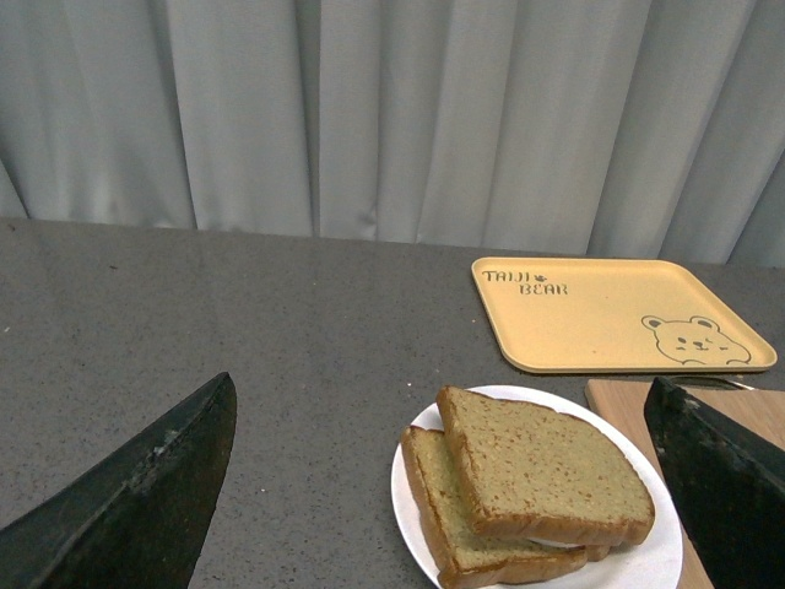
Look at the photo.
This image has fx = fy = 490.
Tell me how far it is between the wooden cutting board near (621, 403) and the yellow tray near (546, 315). 15.8 cm.
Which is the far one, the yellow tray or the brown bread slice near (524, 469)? The yellow tray.
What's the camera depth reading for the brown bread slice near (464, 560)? 28.7 cm.
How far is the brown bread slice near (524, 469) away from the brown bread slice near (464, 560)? 6.7 cm.
